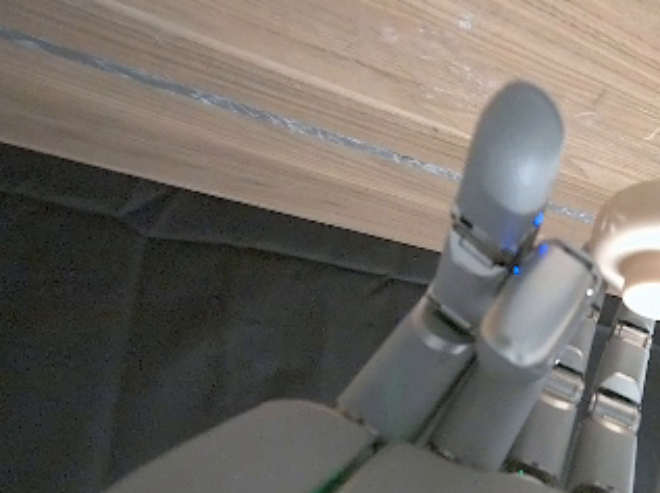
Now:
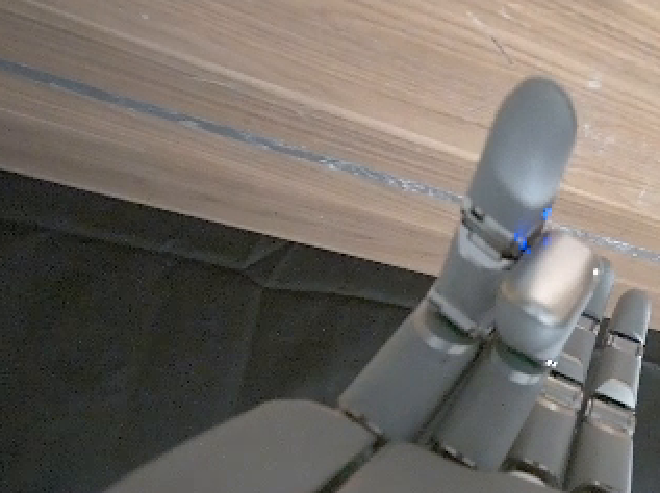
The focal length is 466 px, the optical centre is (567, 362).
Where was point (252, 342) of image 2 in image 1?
[137, 296]
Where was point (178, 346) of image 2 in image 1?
[46, 300]
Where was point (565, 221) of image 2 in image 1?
[467, 170]
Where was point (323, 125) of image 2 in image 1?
[188, 54]
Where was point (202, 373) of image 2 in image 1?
[79, 330]
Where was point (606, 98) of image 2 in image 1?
[481, 40]
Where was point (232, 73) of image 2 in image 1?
out of view
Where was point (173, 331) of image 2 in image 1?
[39, 284]
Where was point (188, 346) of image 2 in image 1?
[59, 300]
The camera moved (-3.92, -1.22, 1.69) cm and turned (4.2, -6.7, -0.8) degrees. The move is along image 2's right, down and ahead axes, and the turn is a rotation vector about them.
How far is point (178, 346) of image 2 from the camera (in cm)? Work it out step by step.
In image 1: (46, 300)
Lens distortion: small
Without the rotation = (46, 300) rotated by (-4.2, 6.7, 0.8) degrees = (158, 333)
Disparity in x = 158 - 178 = -20 px
Pixels from centre = 158 - 567 = -409 px
Depth = (focal length * move right - pixels from centre * move ahead) / disparity = (466 * (-3.92) - (-409) * 1.69) / (-20) = (-1826.72 - (-691.21)) / (-20) = -1135.51 / (-20) = 56.8 cm
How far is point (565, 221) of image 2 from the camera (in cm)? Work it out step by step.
In image 1: (467, 170)
Lens distortion: small, but non-square pixels can throw off triangulation
Depth ~ 45.9 cm
